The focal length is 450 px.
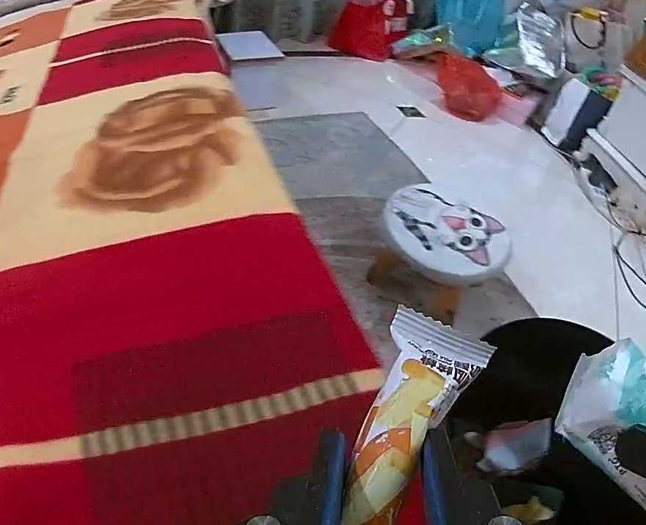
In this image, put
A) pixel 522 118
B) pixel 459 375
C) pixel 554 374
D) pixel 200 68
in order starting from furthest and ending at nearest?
pixel 522 118, pixel 200 68, pixel 554 374, pixel 459 375

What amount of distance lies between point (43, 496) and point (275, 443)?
117 millimetres

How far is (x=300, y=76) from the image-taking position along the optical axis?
1.69m

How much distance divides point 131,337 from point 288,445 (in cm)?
10.2

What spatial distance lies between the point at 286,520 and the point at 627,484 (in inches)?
5.66

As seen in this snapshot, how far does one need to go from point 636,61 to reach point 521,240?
2.791ft

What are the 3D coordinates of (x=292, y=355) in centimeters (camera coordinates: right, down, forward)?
(-1.6, 4.8, 23.0)

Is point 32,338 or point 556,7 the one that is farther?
point 556,7

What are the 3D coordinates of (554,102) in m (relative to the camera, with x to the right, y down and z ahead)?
(0.933, -0.712, 1.637)

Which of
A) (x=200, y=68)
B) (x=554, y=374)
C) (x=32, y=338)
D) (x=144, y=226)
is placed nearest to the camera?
(x=32, y=338)

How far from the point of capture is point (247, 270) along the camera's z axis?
0.881 feet

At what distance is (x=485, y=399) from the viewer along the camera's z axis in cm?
34.6

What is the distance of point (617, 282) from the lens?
3.612 feet

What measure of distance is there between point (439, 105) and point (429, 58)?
391 mm

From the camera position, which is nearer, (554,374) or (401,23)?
(554,374)

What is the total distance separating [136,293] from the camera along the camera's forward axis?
24.6cm

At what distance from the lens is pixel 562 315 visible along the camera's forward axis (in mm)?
971

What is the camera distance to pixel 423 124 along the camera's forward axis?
5.053 ft

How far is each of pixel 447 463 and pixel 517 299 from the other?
0.98 meters

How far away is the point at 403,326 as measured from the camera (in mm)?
132

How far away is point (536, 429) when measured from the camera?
34.4cm

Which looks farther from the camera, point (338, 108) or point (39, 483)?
point (338, 108)

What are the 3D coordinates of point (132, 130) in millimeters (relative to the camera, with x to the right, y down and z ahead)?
(-170, -122, 368)
